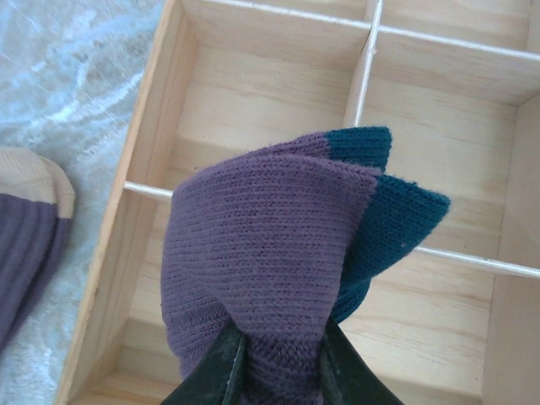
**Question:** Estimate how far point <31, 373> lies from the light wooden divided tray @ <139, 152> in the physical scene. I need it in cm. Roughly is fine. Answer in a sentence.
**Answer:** Measured point to point, the light wooden divided tray @ <139, 152> and point <31, 373> are 16 centimetres apart.

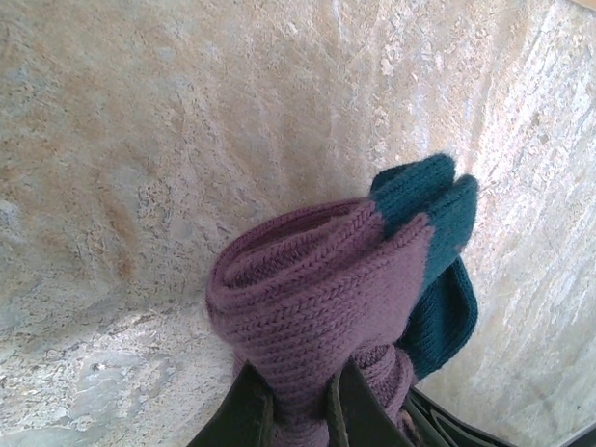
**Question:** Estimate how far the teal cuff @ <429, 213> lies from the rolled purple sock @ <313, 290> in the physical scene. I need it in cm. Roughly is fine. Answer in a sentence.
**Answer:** Measured point to point, the rolled purple sock @ <313, 290> and the teal cuff @ <429, 213> are 3 centimetres apart.

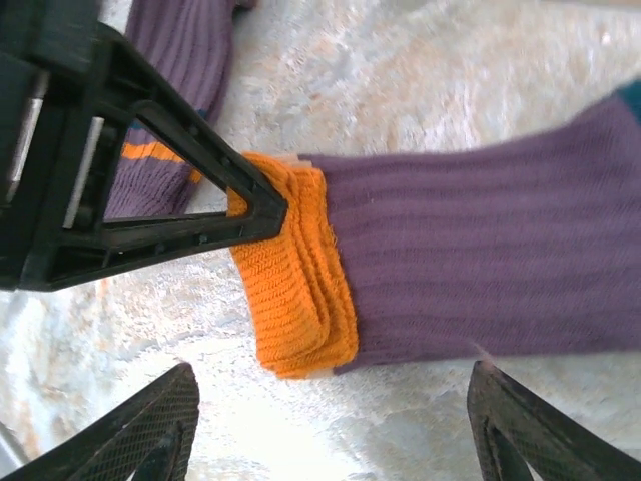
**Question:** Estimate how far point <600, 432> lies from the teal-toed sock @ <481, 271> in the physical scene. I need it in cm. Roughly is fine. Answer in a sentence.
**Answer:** Measured point to point, the teal-toed sock @ <481, 271> and point <600, 432> are 6 centimetres apart.

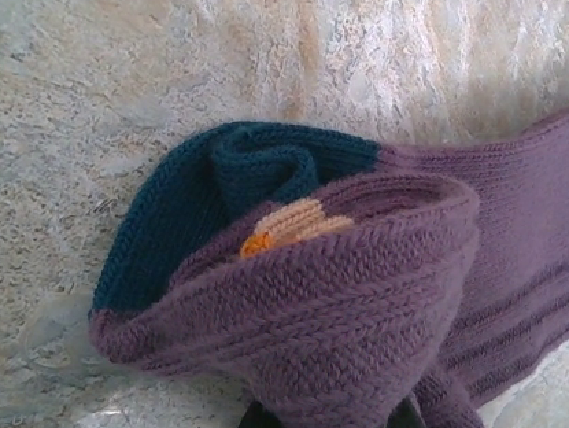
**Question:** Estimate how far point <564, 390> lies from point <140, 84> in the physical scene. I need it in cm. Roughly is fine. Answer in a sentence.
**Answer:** Measured point to point, point <140, 84> and point <564, 390> are 18 centimetres apart.

